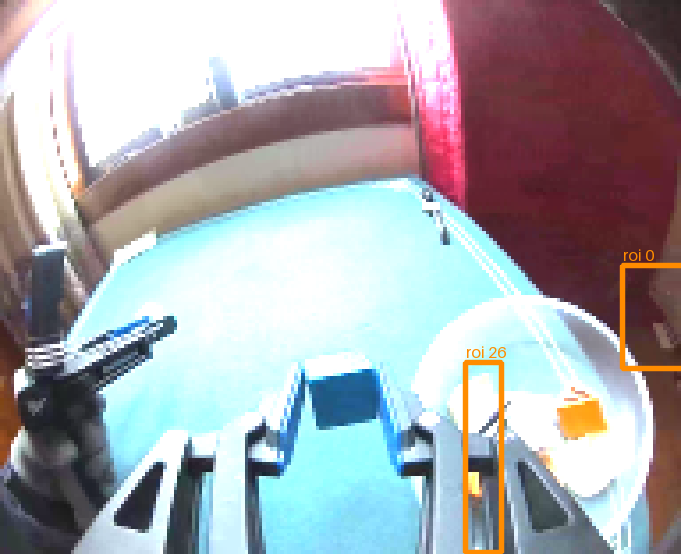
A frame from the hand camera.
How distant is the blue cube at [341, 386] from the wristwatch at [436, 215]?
approximately 32.4 centimetres

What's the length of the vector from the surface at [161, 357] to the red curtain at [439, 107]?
approximately 55.8 centimetres

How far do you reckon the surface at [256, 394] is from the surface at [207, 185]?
approximately 55.3 centimetres

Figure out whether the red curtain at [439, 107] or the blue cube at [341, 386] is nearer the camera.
the blue cube

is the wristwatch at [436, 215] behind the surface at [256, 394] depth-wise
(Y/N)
Y

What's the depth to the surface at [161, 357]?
approximately 24.8 centimetres

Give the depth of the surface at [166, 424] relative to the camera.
approximately 18.6 centimetres

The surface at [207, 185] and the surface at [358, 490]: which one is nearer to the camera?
the surface at [358, 490]

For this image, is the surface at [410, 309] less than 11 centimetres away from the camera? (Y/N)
N

